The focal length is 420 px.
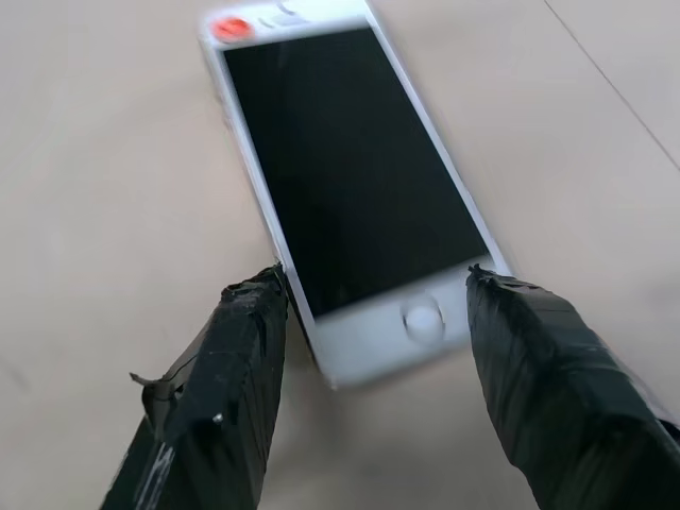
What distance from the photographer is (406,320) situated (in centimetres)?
10.6

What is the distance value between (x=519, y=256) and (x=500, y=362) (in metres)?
0.06

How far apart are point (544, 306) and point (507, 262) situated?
0.05m

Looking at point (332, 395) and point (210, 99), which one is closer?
point (332, 395)

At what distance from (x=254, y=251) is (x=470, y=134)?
0.08 m

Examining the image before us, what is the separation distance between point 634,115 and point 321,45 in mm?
119

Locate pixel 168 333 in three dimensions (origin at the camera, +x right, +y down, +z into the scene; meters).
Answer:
(-0.043, 0.020, 0.107)

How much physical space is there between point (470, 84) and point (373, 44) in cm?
3.7

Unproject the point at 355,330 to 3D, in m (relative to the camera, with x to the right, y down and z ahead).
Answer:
(0.005, 0.019, 0.104)

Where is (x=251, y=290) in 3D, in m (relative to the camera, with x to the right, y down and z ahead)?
(-0.017, 0.007, 0.084)

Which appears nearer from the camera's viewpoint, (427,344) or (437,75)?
(427,344)

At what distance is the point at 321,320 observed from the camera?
10.4cm

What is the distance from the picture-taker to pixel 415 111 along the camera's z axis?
5.26 inches

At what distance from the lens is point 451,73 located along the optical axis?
14.8 centimetres

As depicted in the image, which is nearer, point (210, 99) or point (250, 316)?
point (250, 316)

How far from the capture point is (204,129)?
0.13 metres

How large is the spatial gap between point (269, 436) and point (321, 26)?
129 mm

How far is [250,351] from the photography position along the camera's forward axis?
0.07 meters

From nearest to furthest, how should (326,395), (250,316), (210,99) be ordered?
1. (250,316)
2. (326,395)
3. (210,99)

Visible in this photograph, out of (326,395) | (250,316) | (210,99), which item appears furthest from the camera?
(210,99)

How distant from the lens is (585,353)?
0.204 ft

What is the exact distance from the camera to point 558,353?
6.2 centimetres

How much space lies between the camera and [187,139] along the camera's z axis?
129 millimetres
